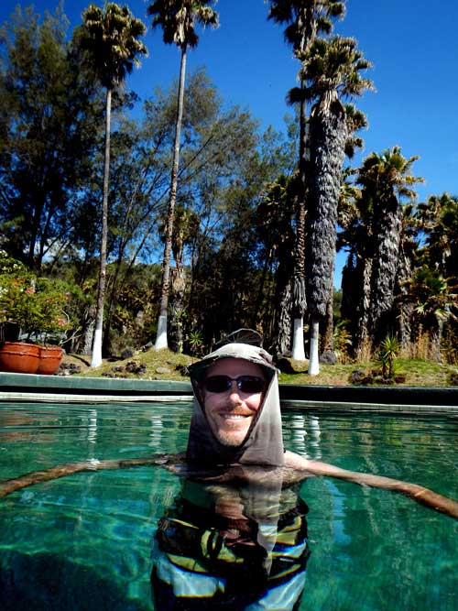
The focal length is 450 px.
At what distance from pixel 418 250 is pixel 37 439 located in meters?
28.7

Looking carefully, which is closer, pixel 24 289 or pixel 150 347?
pixel 24 289

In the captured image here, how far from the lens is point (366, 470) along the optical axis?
3.44 metres

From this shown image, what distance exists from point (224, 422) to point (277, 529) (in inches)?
22.3

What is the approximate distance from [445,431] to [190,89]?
26921mm

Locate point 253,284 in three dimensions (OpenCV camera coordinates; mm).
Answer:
(1779, -1544, 32781)

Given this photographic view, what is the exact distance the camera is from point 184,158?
28.3 meters

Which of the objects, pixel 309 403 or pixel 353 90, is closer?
pixel 309 403

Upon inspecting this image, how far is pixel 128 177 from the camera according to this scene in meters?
27.9

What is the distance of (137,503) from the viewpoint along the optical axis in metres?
2.36

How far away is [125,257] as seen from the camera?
2945cm

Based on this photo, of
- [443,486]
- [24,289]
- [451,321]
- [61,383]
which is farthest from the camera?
[451,321]

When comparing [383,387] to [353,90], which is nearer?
[383,387]

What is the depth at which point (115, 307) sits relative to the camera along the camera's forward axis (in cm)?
2848

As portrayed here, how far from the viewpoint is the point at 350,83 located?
1805cm

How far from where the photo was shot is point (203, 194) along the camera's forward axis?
29656mm

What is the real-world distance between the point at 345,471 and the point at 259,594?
53.3 inches

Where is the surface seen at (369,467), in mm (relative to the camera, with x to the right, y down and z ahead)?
(1111, 1282, 3535)

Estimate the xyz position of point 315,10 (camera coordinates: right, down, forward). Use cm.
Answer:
(416, -1418, 2150)

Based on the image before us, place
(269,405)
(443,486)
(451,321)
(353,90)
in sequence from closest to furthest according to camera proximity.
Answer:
(269,405)
(443,486)
(353,90)
(451,321)

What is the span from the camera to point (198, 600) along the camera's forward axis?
1.28m

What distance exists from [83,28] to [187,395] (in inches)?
849

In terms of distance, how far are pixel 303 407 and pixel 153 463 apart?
758cm
